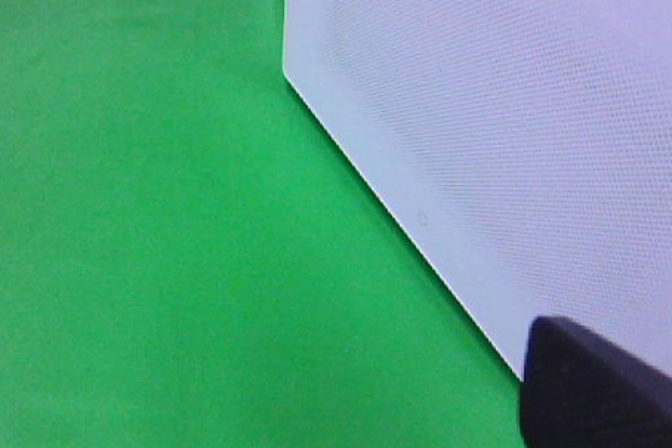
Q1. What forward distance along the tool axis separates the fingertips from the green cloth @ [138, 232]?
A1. About 325 mm.

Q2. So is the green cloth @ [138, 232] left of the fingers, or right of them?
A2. Left.

